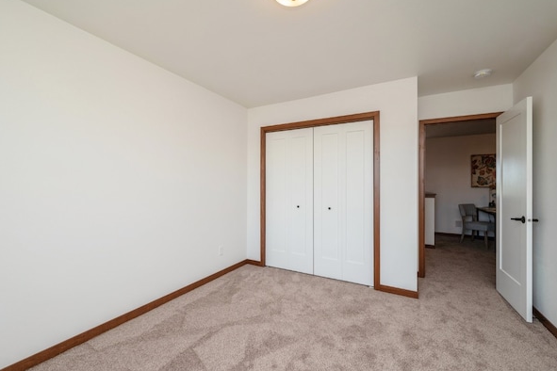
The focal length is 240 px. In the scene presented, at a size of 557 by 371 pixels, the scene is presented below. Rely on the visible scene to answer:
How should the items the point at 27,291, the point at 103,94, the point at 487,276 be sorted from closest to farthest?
the point at 27,291, the point at 103,94, the point at 487,276

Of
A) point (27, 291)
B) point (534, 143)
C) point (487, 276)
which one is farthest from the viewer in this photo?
point (487, 276)

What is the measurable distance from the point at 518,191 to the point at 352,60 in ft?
6.60

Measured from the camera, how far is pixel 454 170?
5.94m

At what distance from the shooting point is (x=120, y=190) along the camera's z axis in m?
2.07

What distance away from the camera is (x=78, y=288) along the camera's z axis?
5.88 feet

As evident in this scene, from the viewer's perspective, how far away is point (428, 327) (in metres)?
2.09

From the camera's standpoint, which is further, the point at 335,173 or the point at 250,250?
the point at 250,250

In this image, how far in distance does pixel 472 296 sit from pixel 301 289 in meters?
1.86

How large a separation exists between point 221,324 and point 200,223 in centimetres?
120

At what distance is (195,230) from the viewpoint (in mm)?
2820

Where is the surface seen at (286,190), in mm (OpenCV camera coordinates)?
(116, 79, 3493)

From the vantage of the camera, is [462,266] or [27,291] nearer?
[27,291]

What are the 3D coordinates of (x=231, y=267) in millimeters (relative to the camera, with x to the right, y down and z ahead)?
(-679, 1178, 3368)

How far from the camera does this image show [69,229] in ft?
5.71

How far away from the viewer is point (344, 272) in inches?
121

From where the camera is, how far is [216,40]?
2.00 metres

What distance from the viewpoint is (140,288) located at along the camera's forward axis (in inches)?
87.8

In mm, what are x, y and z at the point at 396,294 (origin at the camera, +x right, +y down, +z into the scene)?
(1314, 1223, 2721)

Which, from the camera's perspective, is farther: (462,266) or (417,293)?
(462,266)

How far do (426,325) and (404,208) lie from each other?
1.15 metres

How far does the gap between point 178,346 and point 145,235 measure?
1.03 m

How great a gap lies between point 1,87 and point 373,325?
3229 mm
